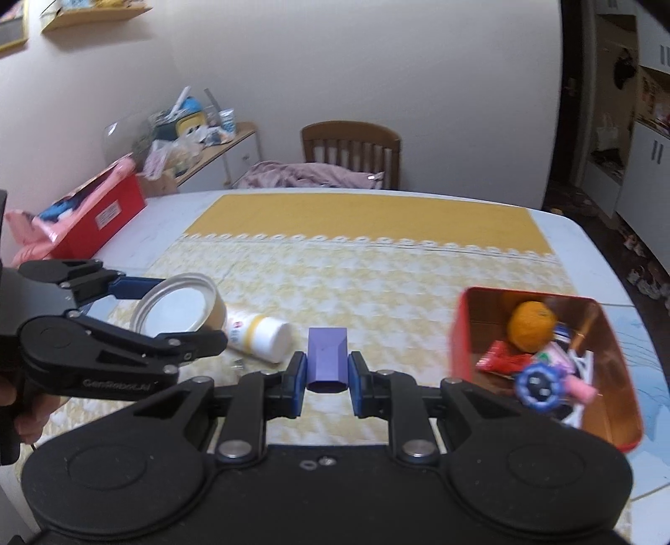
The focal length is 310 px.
The straight-line distance between the red box at (545,365) and pixel (526,258) is 25.7 centimetres.
Checking the wooden chair at (351,147) against the small purple block at (327,359), the farther from the camera turns out to be the wooden chair.
In the comparison between pixel (436,182) and the red box at (545,365), the closer to the camera is the red box at (545,365).
Between pixel (79,253) and pixel (509,292), the one that comes first in depth is pixel (509,292).
The range from the camera to pixel (331,431) is 26.3 centimetres.
As for pixel (526,258) and pixel (581,333), the farther away is pixel (526,258).
The distance from the camera to pixel (242,158) comes out to 112.3 centimetres.
